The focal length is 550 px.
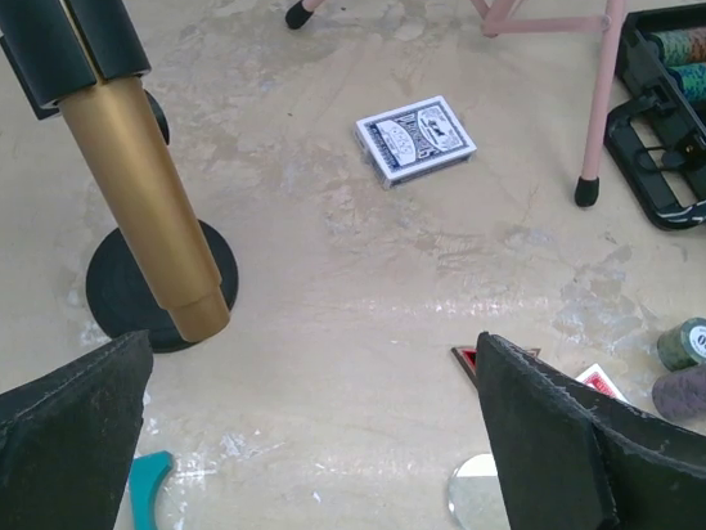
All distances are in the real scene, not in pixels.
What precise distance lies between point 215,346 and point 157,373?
0.044 m

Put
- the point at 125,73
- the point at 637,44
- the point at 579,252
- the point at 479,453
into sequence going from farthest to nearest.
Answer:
the point at 637,44 → the point at 579,252 → the point at 479,453 → the point at 125,73

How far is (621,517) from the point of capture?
0.076 metres

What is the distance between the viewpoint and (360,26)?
557mm

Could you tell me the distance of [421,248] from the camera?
0.463 metres

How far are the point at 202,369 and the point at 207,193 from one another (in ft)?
0.480

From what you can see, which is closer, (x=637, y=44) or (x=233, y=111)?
(x=233, y=111)

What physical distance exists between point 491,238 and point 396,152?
11.1cm

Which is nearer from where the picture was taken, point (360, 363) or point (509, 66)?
point (360, 363)

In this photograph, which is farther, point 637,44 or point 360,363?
point 637,44

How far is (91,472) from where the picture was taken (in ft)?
0.361

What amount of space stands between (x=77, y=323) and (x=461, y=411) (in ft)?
0.939

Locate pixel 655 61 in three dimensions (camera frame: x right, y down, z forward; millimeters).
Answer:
(292, -197, 530)

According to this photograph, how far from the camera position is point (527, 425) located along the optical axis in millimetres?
111

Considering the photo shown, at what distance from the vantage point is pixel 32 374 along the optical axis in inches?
14.75

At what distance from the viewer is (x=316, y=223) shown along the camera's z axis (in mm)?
457

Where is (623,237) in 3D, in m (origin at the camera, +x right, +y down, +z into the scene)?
(0.243, -0.025, 0.500)

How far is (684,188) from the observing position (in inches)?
20.90

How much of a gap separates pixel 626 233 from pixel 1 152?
541 mm

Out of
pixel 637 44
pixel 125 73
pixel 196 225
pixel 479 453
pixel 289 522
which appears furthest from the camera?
pixel 637 44

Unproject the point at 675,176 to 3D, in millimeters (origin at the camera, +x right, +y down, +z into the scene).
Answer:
(313, -85, 536)

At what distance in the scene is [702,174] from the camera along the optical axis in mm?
513

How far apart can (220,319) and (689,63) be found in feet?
1.781
